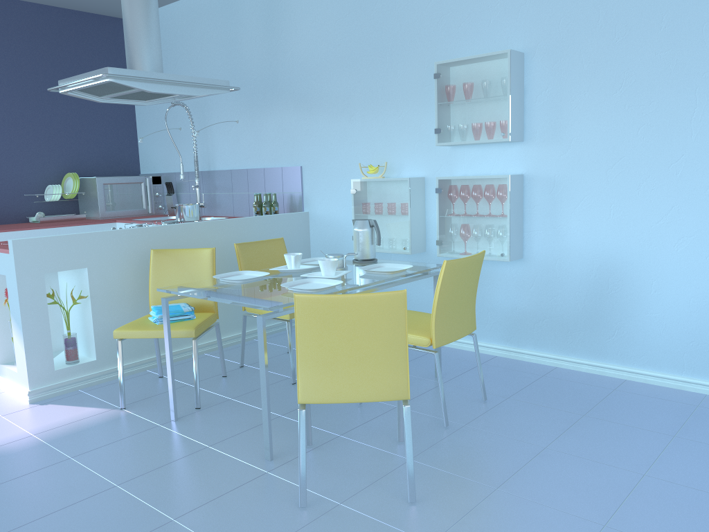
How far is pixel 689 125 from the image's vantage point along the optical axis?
107 inches

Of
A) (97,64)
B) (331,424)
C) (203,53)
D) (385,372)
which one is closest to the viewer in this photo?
(385,372)

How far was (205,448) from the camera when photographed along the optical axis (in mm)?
2427

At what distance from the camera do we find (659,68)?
2.77m

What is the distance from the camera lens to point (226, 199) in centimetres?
492

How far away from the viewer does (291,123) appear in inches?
171

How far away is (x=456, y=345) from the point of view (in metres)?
3.67

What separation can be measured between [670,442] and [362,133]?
8.19 ft

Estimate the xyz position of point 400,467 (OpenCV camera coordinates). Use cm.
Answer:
(17, 73, 222)

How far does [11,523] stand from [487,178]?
254 centimetres

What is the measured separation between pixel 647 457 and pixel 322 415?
1299 millimetres

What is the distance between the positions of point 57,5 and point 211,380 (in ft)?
12.1

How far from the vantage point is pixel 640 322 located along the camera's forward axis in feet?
9.76

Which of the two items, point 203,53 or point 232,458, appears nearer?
point 232,458

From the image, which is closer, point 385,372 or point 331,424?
point 385,372

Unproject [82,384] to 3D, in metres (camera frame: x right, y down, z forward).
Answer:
(-1.41, 0.62, 3.18)

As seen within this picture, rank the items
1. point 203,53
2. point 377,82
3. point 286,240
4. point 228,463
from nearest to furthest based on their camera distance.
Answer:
1. point 228,463
2. point 377,82
3. point 286,240
4. point 203,53

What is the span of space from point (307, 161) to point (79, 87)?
4.96 feet

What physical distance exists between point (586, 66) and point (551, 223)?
79cm

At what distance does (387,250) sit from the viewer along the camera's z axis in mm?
3733

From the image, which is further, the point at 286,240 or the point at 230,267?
the point at 286,240

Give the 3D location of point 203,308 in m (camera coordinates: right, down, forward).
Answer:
(-0.78, 0.22, 3.18)

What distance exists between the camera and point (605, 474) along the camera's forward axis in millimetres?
2113
